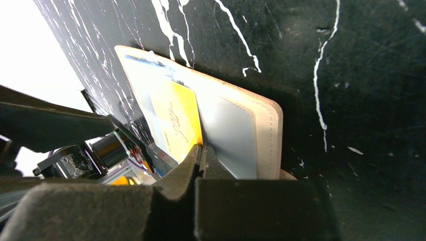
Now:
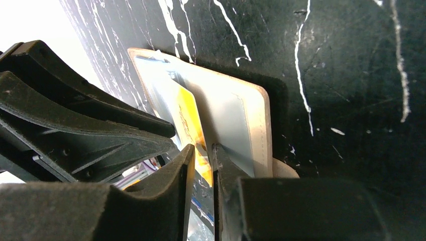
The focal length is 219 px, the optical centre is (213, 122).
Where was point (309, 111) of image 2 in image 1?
[324, 128]
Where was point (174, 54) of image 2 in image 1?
[168, 57]
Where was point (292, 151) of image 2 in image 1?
[301, 164]
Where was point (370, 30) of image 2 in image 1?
[408, 56]
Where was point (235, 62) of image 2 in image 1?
[241, 71]
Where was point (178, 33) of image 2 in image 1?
[174, 35]
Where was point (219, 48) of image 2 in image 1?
[223, 56]
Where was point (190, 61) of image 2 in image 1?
[187, 65]
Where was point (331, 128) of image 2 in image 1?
[349, 147]
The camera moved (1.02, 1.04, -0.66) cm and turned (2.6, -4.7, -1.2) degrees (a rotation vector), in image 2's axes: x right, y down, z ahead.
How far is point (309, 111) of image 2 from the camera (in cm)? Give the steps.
Match in image 1: (324, 128)
Lens distortion: small
With the camera's turn undone = (324, 128) rotated by (-2.6, 4.7, 1.2) degrees = (348, 141)
Disparity in x = 348 − 309 = 39 px
Pixels from centre = 348 − 213 = 135 px
Depth = (focal length × move right − pixels from centre × move ahead) ÷ disparity = (219 × 1.02 − 135 × (-0.66)) ÷ 39 = (223.38 − (-89.1)) ÷ 39 = 312.48 ÷ 39 = 8.0 cm
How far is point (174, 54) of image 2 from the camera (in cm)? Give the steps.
Match in image 1: (168, 57)
Lens distortion: small
With the camera's turn undone = (168, 57) rotated by (-2.6, 4.7, 1.2) degrees = (188, 68)
Disparity in x = 188 − 174 = 14 px
Pixels from centre = 188 − 213 = -25 px
Depth = (focal length × move right − pixels from centre × move ahead) ÷ disparity = (219 × 1.02 − (-25) × (-0.66)) ÷ 14 = (223.38 − 16.5) ÷ 14 = 206.88 ÷ 14 = 14.8 cm
